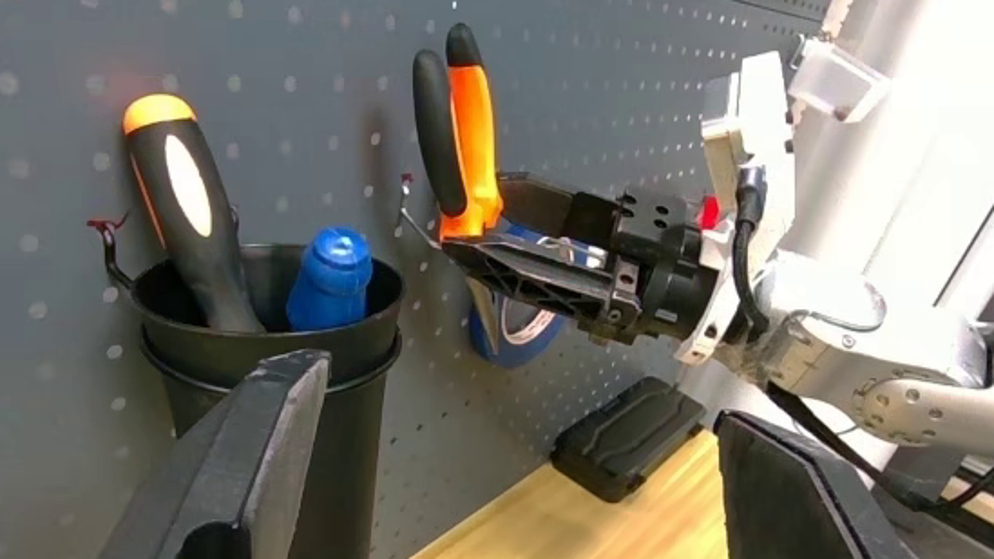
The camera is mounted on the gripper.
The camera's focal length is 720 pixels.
**Question:** Need to know how long the orange-handled pliers is before moving on. In inches, please. Leave out the unit.
**Answer:** 3.4

**Question:** Between the blue tape roll and the pegboard near <288, 37>, what's closest to the camera?
**Answer:** pegboard

**Question:** Quick one: depth of the orange-handled pliers, in inches? Leave out the unit.
**Answer:** 13.1

